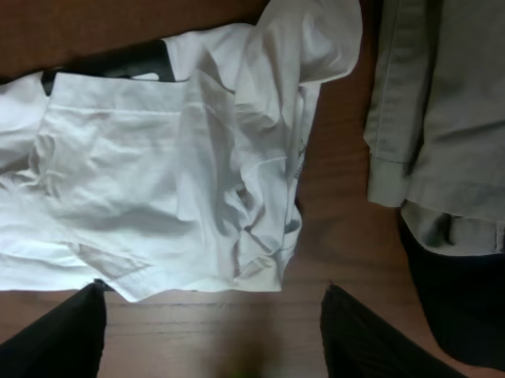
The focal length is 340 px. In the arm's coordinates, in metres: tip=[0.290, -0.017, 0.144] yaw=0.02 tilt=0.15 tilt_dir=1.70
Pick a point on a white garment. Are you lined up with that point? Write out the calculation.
White garment: at (145, 205)
Where the gripper would land: (217, 200)
Error right in the image ~ -0.048 m
Error up in the image ~ -0.014 m
Image right, in the arm's axes = (cos(yaw), sin(yaw)) = (cos(0.02), sin(0.02)) = (1.000, 0.020)
Image up, in the arm's axes = (-sin(yaw), cos(yaw)) = (-0.020, 1.000)
Move = error right * image right + error up * image up = -0.048 * (1.000, 0.020) + (-0.014) * (-0.020, 1.000) = (-0.048, -0.015) m
Target = tip + move = (0.290, -0.017) + (-0.048, -0.015) = (0.242, -0.032) m
Distance to move = sqrt((-0.048)**2 + (-0.015)**2) = 0.050 m
Lined up (within 0.02 m)? 0.050 >= 0.02, so no
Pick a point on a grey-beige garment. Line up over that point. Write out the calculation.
Grey-beige garment: at (459, 132)
Where the gripper would land: (217, 200)
Error right in the image ~ 0.129 m
Error up in the image ~ 0.039 m
Image right, in the arm's axes = (cos(yaw), sin(yaw)) = (cos(0.02), sin(0.02)) = (1.000, 0.020)
Image up, in the arm's axes = (-sin(yaw), cos(yaw)) = (-0.020, 1.000)
Move = error right * image right + error up * image up = 0.129 * (1.000, 0.020) + 0.039 * (-0.020, 1.000) = (0.128, 0.042) m
Target = tip + move = (0.290, -0.017) + (0.128, 0.042) = (0.418, 0.025) m
Distance to move = sqrt(0.128**2 + 0.042**2) = 0.135 m
Lined up to begin with (within 0.02 m)? 0.135 >= 0.02, so no
